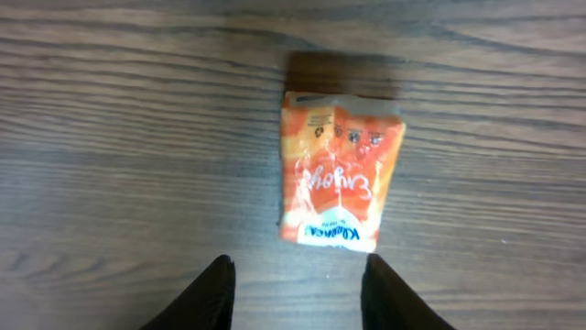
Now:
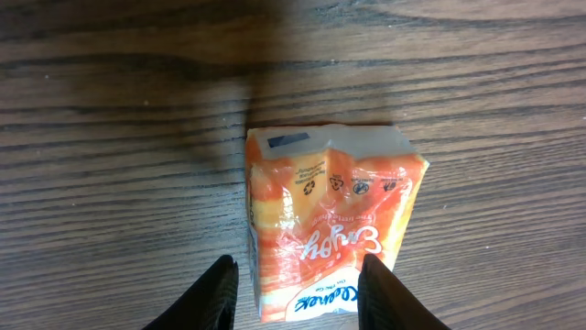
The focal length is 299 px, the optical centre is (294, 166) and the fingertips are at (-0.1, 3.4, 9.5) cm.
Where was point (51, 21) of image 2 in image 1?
[237, 6]
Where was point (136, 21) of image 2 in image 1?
[285, 13]
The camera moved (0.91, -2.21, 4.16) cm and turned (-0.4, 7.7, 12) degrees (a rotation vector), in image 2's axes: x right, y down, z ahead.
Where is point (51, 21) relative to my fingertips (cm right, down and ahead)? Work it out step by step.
Same point in image 1: (237, 6)
Lens distortion: small
Corrected for the turn = (237, 6) rotated by (0.4, -7.7, -12) degrees = (160, 17)
Disparity in x = 160 - 51 = 109 px
Pixels from centre = 160 - 294 = -134 px
Depth = (focal length * move right - pixels from centre * move ahead) / disparity = (299 * 0.91 - (-134) * 4.16) / 109 = (272.09 - (-557.44)) / 109 = 829.53 / 109 = 7.6 cm
Right of the camera = (x - centre x) * depth / focal length = (51 - 294) * 7.6 / 299 = -6.2 cm
Down from the camera = (y - centre y) * depth / focal length = (21 - 166) * 7.6 / 299 = -3.7 cm
Offset = (right, down, depth) - fingertips = (-6.2, -3.7, 7.6) - (-0.1, 3.4, 9.5) = (-6.1, -7.1, -1.9) cm
Between the fingers? no
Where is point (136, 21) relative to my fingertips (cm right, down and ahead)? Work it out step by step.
Same point in image 1: (285, 13)
Lens distortion: small
Corrected for the turn = (285, 13) rotated by (0.4, -7.7, -12) degrees = (212, 17)
Disparity in x = 212 - 136 = 76 px
Pixels from centre = 212 - 294 = -82 px
Depth = (focal length * move right - pixels from centre * move ahead) / disparity = (299 * 0.91 - (-82) * 4.16) / 76 = (272.09 - (-341.12)) / 76 = 613.21 / 76 = 8.1 cm
Right of the camera = (x - centre x) * depth / focal length = (136 - 294) * 8.1 / 299 = -4.3 cm
Down from the camera = (y - centre y) * depth / focal length = (21 - 166) * 8.1 / 299 = -3.9 cm
Offset = (right, down, depth) - fingertips = (-4.3, -3.9, 8.1) - (-0.1, 3.4, 9.5) = (-4.2, -7.3, -1.4) cm
Between the fingers? no
